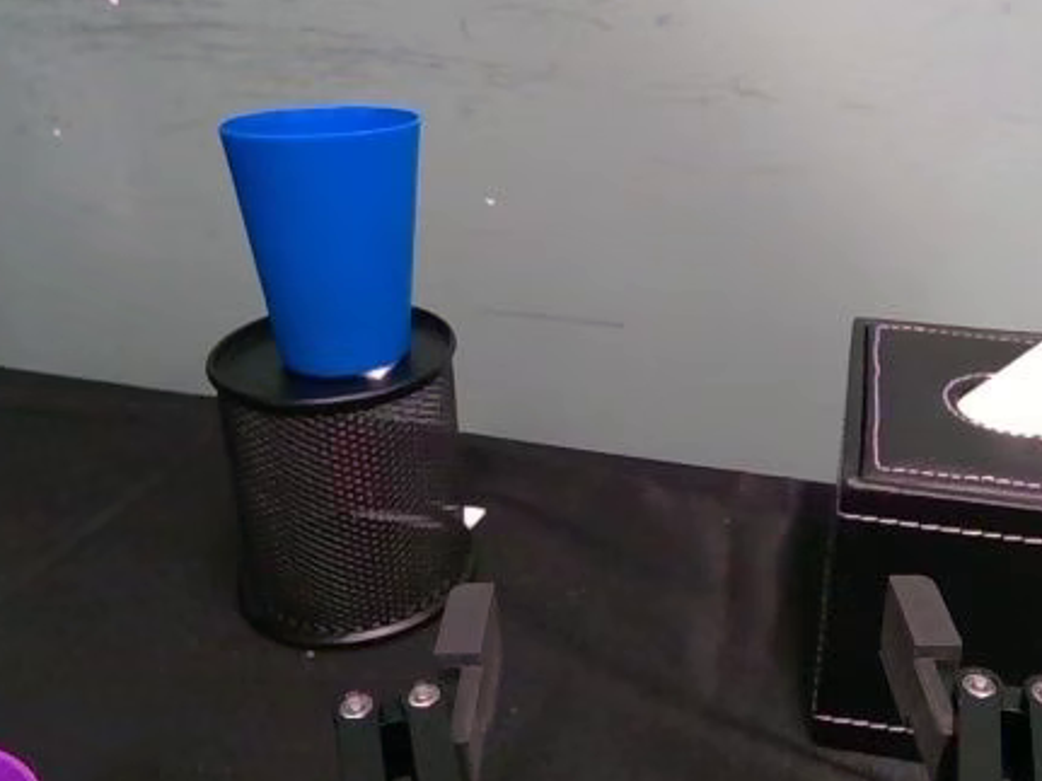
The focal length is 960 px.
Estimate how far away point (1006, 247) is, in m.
0.633
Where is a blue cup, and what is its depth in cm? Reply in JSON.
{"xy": [325, 175], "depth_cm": 28.0}
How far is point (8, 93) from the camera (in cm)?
82.2
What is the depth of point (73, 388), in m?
0.517
